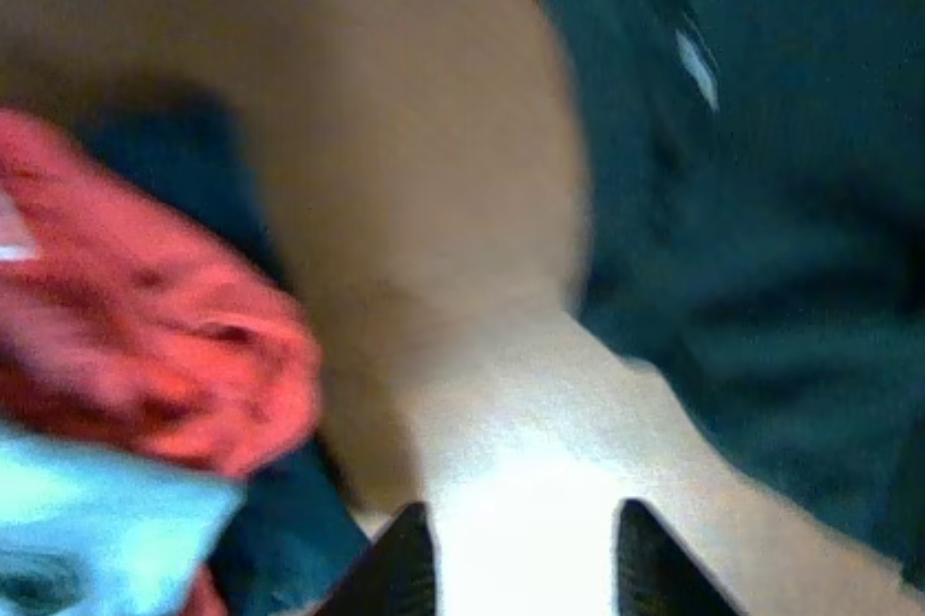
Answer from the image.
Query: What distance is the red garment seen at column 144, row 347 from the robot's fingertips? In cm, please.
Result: Roughly 20.9 centimetres
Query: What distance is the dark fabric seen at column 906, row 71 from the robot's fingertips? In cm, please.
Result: Roughly 15.9 centimetres
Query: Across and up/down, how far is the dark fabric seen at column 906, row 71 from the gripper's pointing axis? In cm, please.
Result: 9.7 centimetres right, then 4.1 centimetres up
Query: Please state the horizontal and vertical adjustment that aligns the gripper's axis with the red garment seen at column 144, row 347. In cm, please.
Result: 13.7 centimetres left, then 5.9 centimetres down
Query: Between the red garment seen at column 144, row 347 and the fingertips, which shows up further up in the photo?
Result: The red garment seen at column 144, row 347
